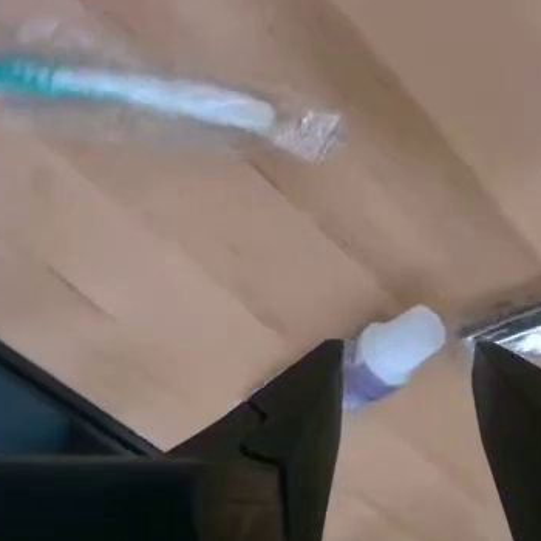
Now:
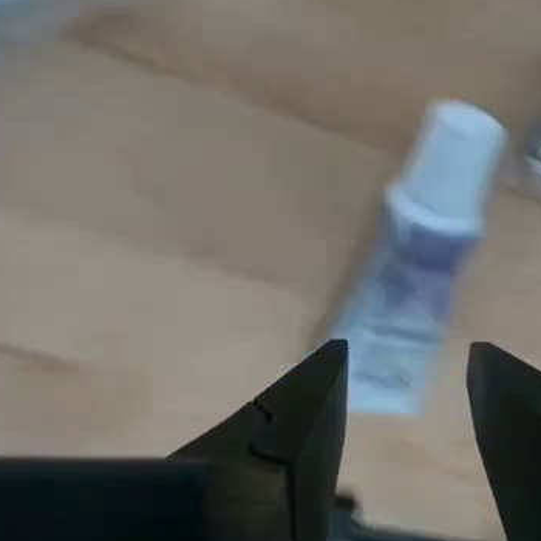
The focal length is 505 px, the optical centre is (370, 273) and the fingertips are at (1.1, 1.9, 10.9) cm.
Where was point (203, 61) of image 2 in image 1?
[309, 199]
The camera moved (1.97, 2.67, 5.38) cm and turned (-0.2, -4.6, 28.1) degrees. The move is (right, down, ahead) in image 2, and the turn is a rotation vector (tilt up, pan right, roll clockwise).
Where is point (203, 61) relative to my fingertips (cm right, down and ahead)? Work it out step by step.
Same point in image 1: (309, 199)
Lens distortion: small
With the camera's turn undone = (309, 199) rotated by (0.2, 4.6, -28.1) degrees = (320, 225)
Disparity in y = 225 - 61 = 164 px
Pixels from centre = 225 - 273 = -48 px
Depth = (focal length * move down - pixels from centre * move ahead) / disparity = (505 * 2.67 - (-48) * 5.38) / 164 = (1348.35 - (-258.24)) / 164 = 1606.59 / 164 = 9.8 cm
Right of the camera = (x - centre x) * depth / focal length = (203 - 370) * 9.8 / 505 = -3.2 cm
Down from the camera = (y - centre y) * depth / focal length = (61 - 273) * 9.8 / 505 = -4.1 cm
From the fingertips = (right, down, depth) - fingertips = (-3.2, -4.1, 9.8) - (1.1, 1.9, 10.9) = (-4.3, -6.0, -1.1) cm
Would the fingertips close on that exact spot? no
